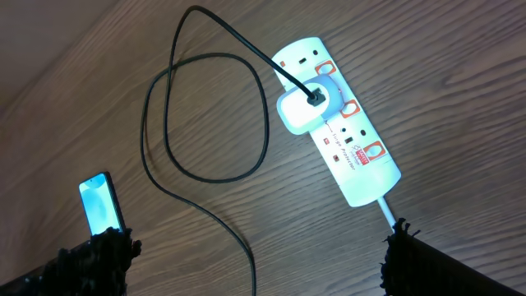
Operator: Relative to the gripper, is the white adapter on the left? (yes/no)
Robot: No.
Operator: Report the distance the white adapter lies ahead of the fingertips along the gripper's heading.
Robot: About 22.0 centimeters.
